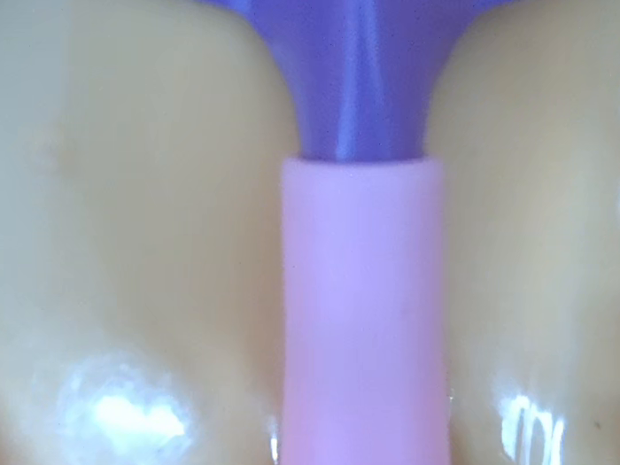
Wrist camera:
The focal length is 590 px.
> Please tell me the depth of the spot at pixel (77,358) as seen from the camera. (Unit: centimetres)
I'd estimate 7.9 centimetres.
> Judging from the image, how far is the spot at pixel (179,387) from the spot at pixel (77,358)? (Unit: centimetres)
I'd say 1.3 centimetres.
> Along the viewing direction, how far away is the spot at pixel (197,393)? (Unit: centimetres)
I'd say 8.1 centimetres.
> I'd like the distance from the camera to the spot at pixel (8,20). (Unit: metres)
0.065 metres, roughly.
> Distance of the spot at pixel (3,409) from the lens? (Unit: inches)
Maybe 3.2 inches.
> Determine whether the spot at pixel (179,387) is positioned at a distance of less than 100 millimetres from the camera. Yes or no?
Yes.
